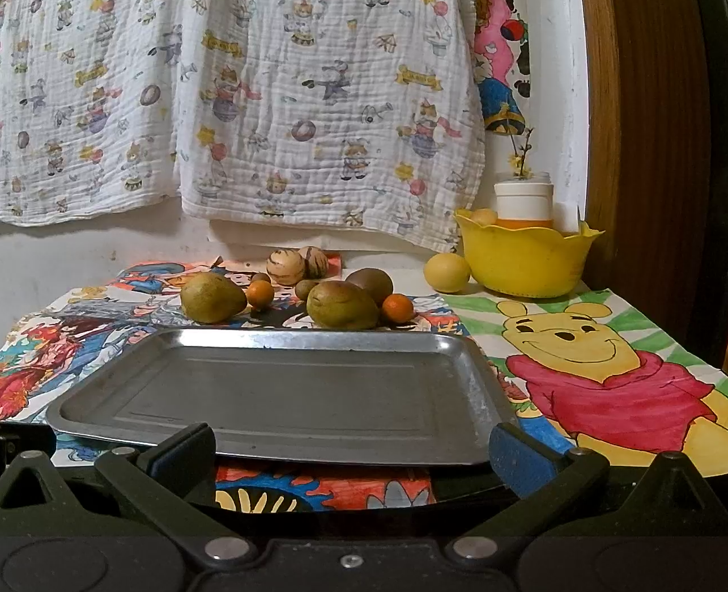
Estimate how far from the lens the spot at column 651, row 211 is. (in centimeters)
52.1 cm
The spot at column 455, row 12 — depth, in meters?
0.528 m
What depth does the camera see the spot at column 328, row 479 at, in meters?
0.209 m
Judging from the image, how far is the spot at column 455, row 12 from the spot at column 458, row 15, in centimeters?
0.7 cm
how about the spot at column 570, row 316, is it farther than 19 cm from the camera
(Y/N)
Y
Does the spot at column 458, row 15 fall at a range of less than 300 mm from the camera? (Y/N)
N
